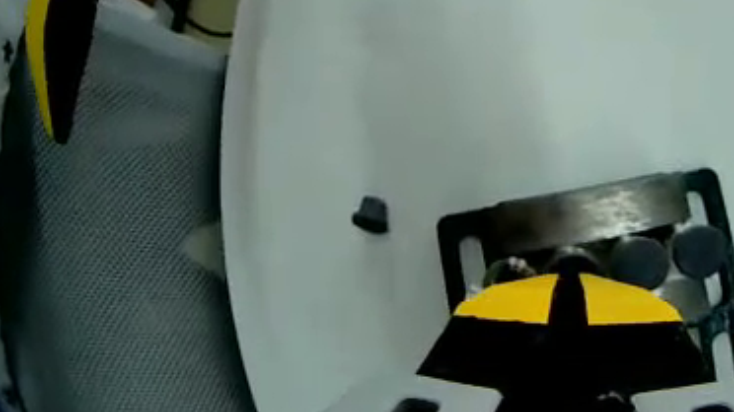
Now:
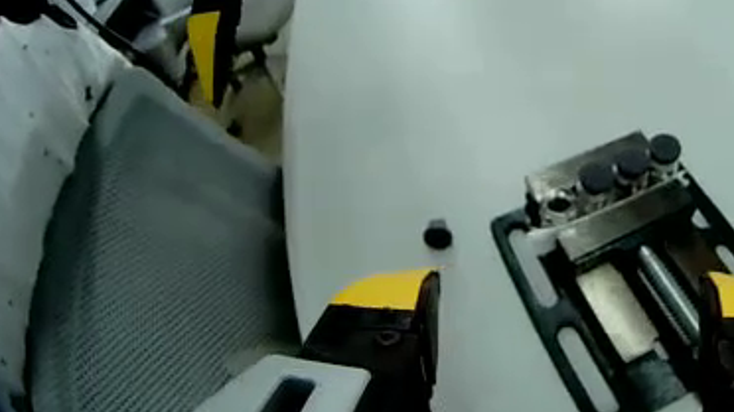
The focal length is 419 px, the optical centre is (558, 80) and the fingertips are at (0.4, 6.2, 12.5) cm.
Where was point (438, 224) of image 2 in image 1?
[375, 205]
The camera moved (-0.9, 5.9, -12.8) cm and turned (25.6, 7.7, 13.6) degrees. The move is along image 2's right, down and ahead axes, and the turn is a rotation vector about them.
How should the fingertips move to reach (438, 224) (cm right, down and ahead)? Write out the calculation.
In image 1: (375, 205)
Lens distortion: large, but it has little effect on this depth
Without the rotation = (375, 205) rotated by (-25.6, -7.7, -13.6) degrees = (303, 558)
Disparity in y = 558 - 224 = 334 px
Pixels from centre = 558 - 80 = 478 px
Depth = (focal length * move down - pixels from centre * move ahead) / disparity = (419 * 5.9 - 478 * (-12.8)) / 334 = (2472.1 - (-6118.4)) / 334 = 8590.5 / 334 = 25.7 cm
Right of the camera ≈ -7.9 cm
Down from the camera ≈ 9.5 cm
From the fingertips = (right, down, depth) - fingertips = (-7.9, 9.5, 25.7) - (0.4, 6.2, 12.5) = (-8.3, 3.3, 13.2) cm
Between the fingers? no
